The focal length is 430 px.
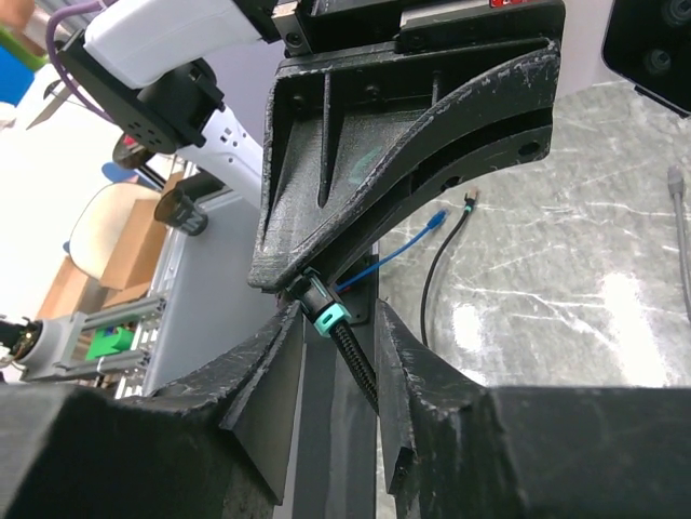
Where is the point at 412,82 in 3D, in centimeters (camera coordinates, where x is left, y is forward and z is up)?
(-2.1, 14.9, 6.1)

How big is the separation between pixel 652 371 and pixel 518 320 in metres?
0.144

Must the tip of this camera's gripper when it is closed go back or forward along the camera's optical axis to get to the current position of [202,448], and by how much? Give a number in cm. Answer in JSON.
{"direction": "back", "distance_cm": 9.7}

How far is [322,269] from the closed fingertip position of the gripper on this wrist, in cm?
1.6

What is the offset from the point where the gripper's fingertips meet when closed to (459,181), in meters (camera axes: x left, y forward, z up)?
(-0.048, 0.021, 0.049)

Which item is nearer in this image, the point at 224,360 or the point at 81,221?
the point at 224,360

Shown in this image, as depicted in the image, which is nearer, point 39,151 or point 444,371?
point 444,371

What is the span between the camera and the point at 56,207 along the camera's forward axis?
2.149 metres

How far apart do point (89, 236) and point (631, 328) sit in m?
1.456

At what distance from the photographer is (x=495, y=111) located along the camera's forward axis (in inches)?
5.59

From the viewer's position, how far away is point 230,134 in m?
0.456

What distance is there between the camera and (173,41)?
30.2cm

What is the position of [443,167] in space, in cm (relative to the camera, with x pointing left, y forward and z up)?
(-3.3, 15.8, 3.4)

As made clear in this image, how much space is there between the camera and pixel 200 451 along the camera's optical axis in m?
0.055

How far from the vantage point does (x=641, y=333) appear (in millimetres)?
452

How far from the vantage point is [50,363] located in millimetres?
940

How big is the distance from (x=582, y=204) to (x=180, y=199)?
0.780m

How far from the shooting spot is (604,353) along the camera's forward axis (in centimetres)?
46.2

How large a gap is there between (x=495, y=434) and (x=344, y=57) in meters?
0.147

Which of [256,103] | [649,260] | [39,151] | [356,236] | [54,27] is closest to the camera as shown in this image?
[356,236]

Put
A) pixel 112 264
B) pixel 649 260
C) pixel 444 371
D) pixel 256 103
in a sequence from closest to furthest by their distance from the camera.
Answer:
pixel 444 371 → pixel 649 260 → pixel 256 103 → pixel 112 264

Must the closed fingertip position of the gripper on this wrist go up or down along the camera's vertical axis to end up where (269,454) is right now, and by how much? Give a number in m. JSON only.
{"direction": "down", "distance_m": 0.021}

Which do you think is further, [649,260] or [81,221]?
[81,221]

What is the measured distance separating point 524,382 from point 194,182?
842mm

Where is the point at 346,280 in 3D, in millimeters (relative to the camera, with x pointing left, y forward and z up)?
(12, 662, -36)

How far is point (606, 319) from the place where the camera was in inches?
18.75
